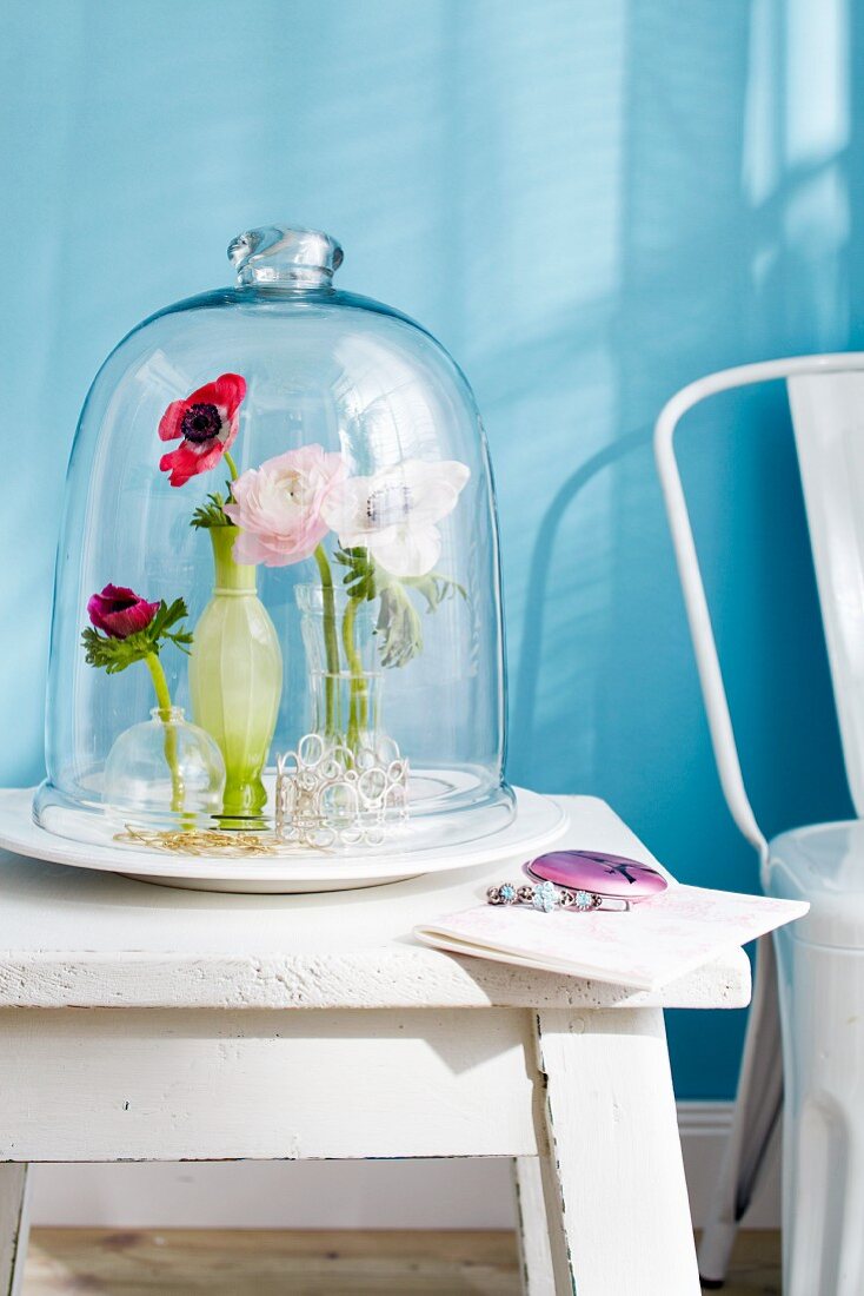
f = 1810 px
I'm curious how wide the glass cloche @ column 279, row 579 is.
9.1 inches.

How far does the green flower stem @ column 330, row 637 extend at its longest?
3.9 inches.

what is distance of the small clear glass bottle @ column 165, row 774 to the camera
36.2 inches.

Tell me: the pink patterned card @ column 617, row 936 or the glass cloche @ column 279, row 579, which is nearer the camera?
The pink patterned card.

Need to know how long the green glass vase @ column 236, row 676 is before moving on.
6.0 inches.

